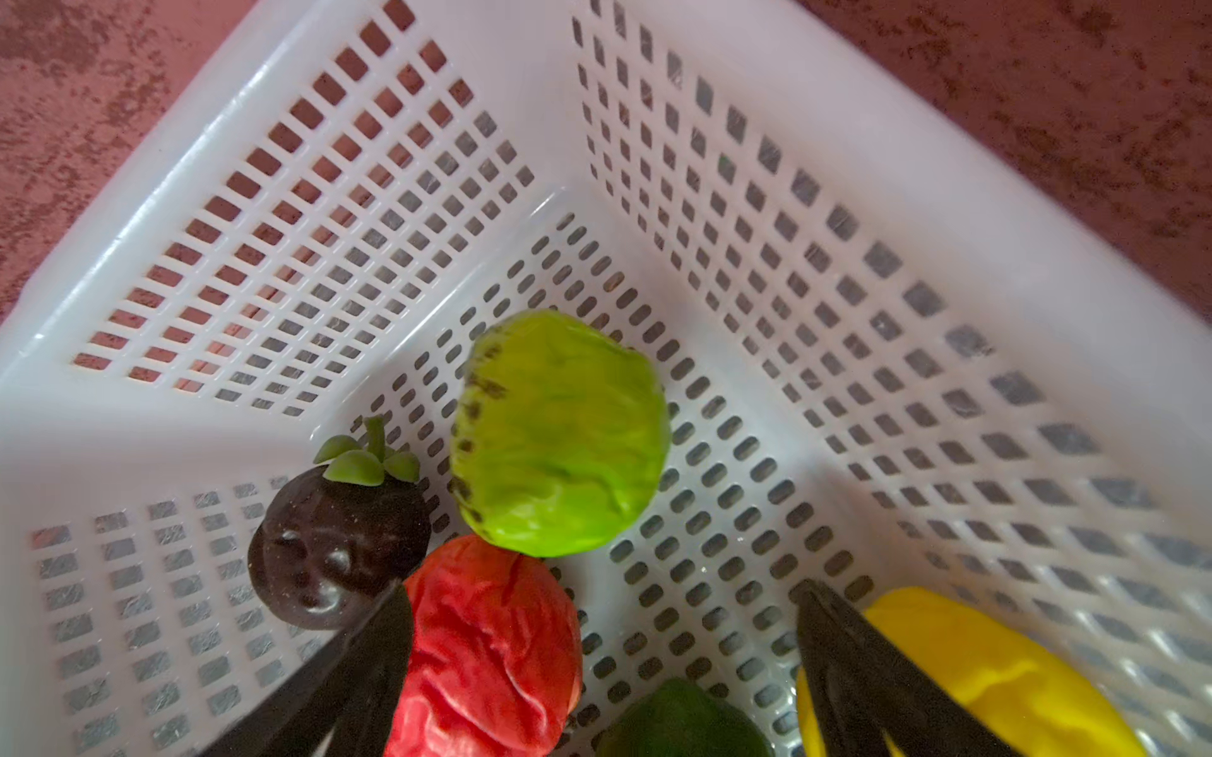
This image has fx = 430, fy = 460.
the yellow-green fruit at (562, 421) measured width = 6 cm
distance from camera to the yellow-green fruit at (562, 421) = 12 cm
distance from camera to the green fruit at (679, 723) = 12 cm
